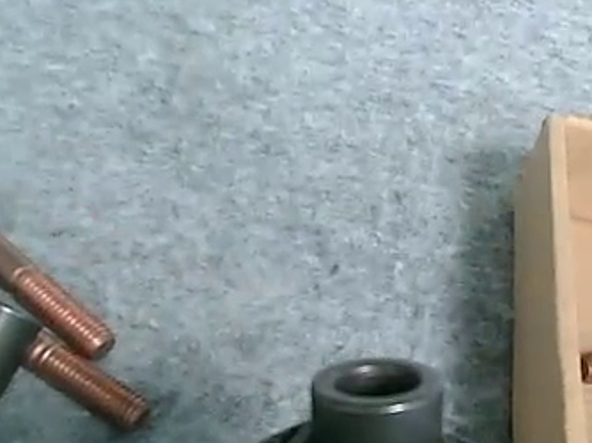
**Question:** The box seen at (550, 316) — depth (cm)? Round it. Answer in a sentence.
**Answer:** The box seen at (550, 316) has a depth from the camera of 20 centimeters.

**Question:** Is it the spot at (36, 410) or the spot at (500, 50) that's farther from the camera? Answer in a sentence.
**Answer:** Comparing the spot at (500, 50) and the spot at (36, 410), the more distant object is the spot at (500, 50).

**Question:** What's the depth to the spot at (174, 310) (cm)? Round it. Answer in a sentence.
**Answer:** By my estimate, the spot at (174, 310) is 22 centimeters from the camera.

**Question:** Estimate the true distance between the spot at (296, 217) and the box seen at (550, 316). Use cm. Round it. Answer in a sentence.
**Answer:** The spot at (296, 217) and the box seen at (550, 316) sit about 9 centimeters from each other.

